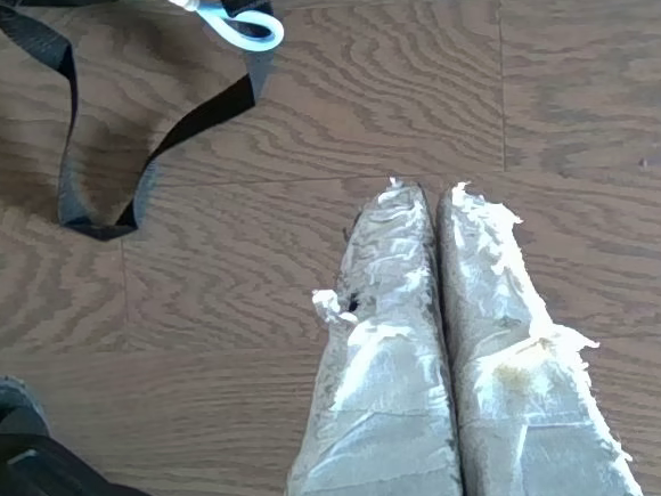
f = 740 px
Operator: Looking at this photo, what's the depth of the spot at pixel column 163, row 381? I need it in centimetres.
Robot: 59.8 cm
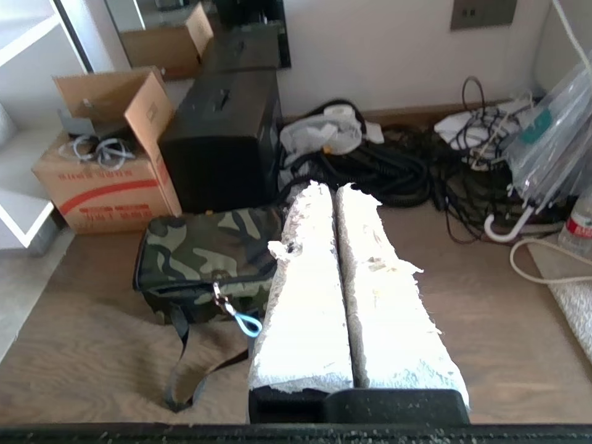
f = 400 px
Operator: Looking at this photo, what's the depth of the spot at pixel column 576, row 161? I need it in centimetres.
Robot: 78.7 cm
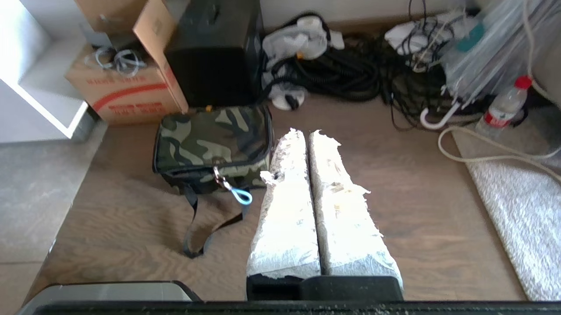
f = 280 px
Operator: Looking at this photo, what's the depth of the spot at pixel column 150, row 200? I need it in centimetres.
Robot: 85.9 cm
